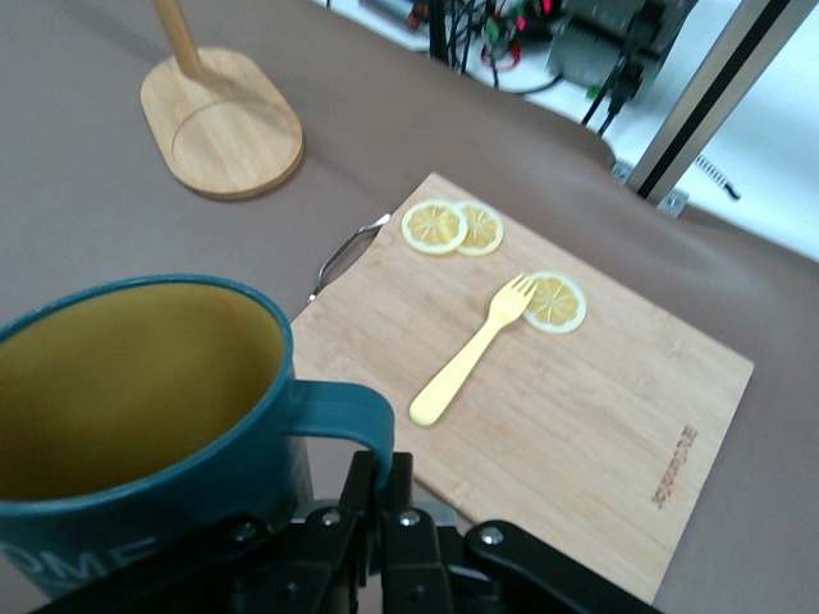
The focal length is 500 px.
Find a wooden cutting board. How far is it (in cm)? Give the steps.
Pixel: (581, 435)
Endpoints: (338, 278), (697, 492)
Apparent span = √((697 − 338)² + (492 − 278)²) = 418 px
Physical span ≈ 32.4 cm
Distance = focal length × physical span / apparent span = 500 × 32.4 / 418 = 38.8 cm
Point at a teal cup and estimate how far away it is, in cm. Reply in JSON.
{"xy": [158, 415], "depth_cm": 16.2}
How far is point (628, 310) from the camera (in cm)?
42.5
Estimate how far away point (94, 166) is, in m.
0.49
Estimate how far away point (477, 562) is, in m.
0.11
